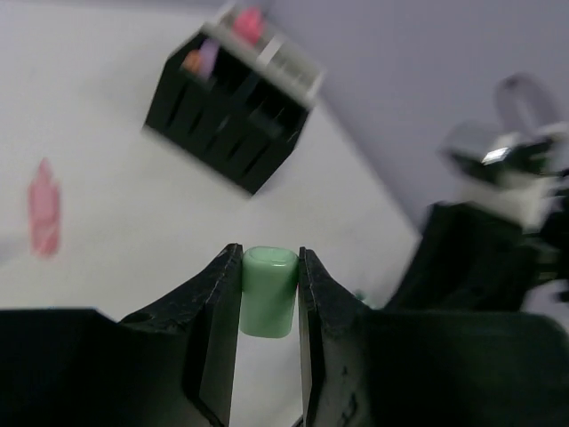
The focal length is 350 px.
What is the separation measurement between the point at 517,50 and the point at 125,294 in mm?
689

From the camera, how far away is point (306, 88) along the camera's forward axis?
59.2 centimetres

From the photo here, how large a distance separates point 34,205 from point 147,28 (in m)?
0.43

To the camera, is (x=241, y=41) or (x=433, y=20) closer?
(x=241, y=41)

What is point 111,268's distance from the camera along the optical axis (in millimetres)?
397

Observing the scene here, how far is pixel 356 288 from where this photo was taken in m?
0.59

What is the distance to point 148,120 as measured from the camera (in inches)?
18.90

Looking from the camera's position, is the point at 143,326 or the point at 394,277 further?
the point at 394,277

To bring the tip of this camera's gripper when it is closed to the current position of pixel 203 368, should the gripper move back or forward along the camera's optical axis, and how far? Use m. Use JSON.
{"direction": "back", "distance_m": 0.073}

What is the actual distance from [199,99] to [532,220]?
1.220 feet

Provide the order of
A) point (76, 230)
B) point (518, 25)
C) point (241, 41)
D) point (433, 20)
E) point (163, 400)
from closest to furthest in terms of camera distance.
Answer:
point (163, 400)
point (76, 230)
point (241, 41)
point (518, 25)
point (433, 20)

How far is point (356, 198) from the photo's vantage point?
2.393ft

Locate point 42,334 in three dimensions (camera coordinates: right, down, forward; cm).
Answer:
(-2.3, 1.1, 3.3)

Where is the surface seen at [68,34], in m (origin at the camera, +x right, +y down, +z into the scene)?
(-0.337, -0.284, 0.537)

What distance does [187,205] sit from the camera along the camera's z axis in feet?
1.63

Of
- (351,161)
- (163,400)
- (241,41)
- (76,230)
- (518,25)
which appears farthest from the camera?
(351,161)

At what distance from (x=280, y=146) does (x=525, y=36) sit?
450 mm

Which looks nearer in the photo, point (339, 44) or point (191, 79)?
point (191, 79)

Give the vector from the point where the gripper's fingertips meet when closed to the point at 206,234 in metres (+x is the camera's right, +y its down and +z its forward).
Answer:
(-0.103, 0.008, 0.339)

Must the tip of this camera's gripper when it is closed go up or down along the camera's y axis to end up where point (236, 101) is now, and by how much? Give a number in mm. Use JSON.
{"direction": "up", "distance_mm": 162}

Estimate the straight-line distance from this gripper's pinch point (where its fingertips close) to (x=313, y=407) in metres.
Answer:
0.08

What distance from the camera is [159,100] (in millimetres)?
449

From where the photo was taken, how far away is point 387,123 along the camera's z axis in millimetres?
744

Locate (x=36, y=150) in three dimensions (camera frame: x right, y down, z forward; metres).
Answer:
(-0.300, -0.080, 0.418)

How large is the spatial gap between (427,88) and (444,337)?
0.74 m

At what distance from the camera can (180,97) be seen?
0.44 metres

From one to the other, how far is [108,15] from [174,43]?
11.6 centimetres
